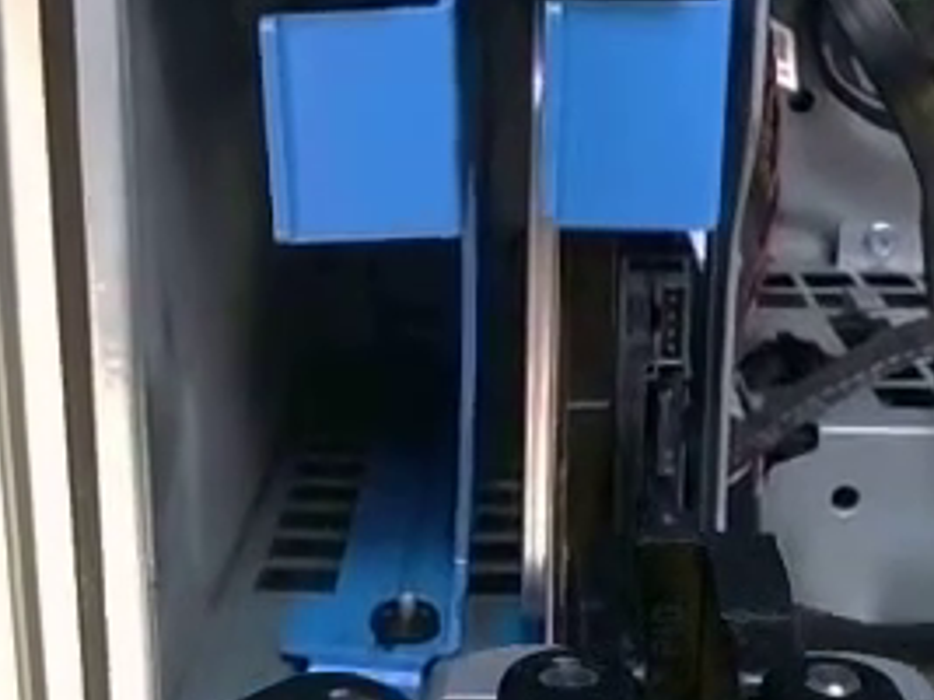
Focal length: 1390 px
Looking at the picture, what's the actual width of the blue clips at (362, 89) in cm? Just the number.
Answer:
2.2
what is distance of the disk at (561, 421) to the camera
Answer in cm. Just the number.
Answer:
16.9
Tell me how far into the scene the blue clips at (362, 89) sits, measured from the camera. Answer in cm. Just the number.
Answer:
15.4
